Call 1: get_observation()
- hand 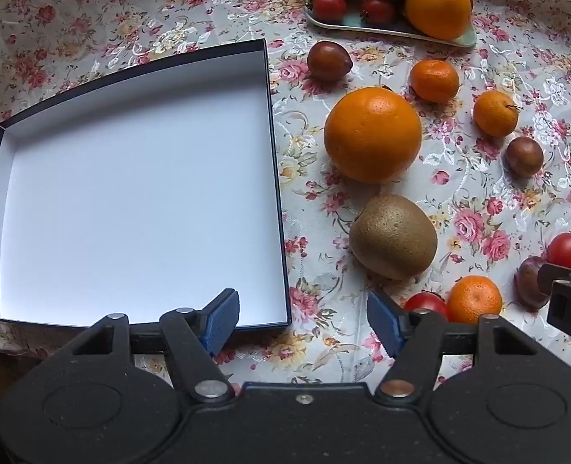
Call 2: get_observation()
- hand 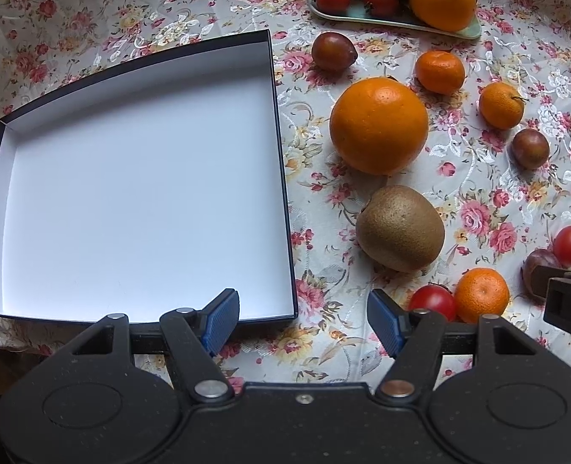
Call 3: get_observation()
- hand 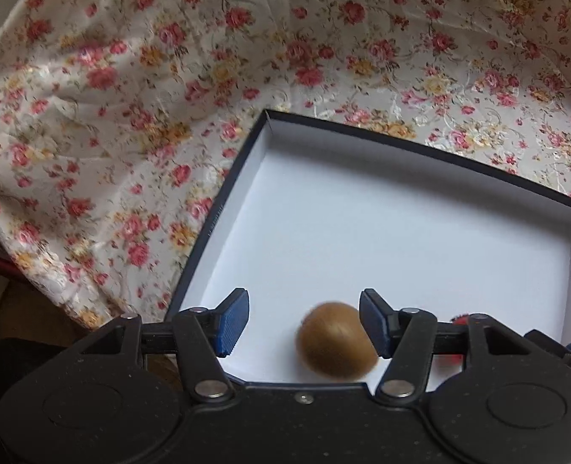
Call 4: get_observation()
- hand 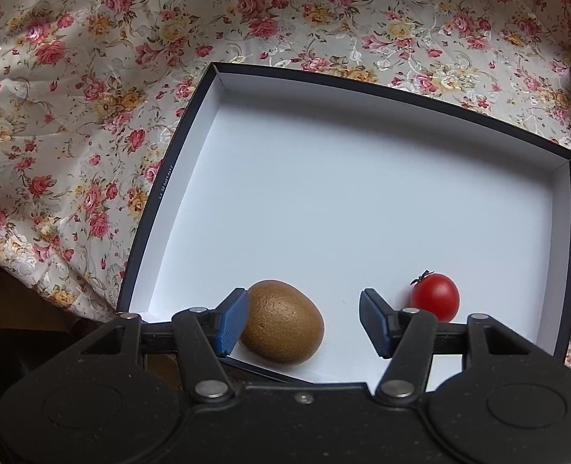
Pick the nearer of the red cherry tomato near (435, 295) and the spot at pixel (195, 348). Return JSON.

{"result": "spot at pixel (195, 348)"}

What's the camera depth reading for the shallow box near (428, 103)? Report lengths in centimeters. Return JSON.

{"result_cm": 20.1}

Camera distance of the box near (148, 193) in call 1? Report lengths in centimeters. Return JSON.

{"result_cm": 23.6}

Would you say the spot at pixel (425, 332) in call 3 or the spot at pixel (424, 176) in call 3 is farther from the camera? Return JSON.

{"result": "spot at pixel (424, 176) in call 3"}

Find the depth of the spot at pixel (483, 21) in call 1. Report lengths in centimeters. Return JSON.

{"result_cm": 25.6}

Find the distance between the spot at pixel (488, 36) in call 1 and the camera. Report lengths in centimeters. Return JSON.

{"result_cm": 24.6}

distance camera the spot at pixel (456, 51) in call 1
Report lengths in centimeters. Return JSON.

{"result_cm": 25.0}

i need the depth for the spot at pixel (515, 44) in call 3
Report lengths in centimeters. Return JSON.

{"result_cm": 24.6}

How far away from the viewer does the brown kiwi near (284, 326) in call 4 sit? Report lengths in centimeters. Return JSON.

{"result_cm": 17.7}

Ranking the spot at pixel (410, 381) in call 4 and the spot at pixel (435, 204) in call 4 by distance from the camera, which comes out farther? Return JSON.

{"result": "spot at pixel (435, 204) in call 4"}

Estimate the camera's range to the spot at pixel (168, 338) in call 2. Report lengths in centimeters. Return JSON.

{"result_cm": 8.1}

